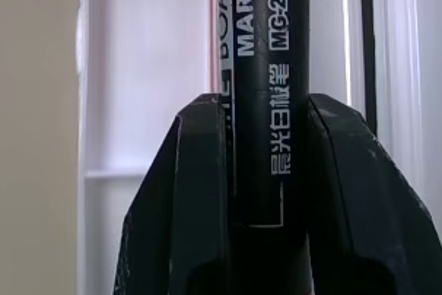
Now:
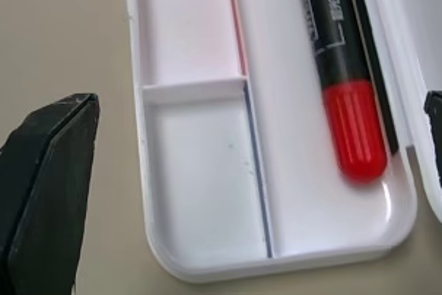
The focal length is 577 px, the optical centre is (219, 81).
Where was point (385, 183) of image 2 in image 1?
out of view
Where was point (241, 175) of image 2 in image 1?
hidden
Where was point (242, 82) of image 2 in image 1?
hidden
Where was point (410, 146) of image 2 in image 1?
hidden
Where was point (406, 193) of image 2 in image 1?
out of view
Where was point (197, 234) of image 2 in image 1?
out of view
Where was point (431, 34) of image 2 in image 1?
out of view
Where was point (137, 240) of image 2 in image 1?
out of view
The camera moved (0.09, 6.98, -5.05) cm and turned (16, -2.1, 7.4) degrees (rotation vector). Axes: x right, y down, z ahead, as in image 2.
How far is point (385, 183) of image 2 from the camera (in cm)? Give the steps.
Same point in image 1: out of view, so can't triangulate
Depth by eye ~ 19.3 cm
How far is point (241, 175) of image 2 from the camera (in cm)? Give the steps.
Same point in image 1: hidden, so can't triangulate
Depth by eye ~ 19.6 cm
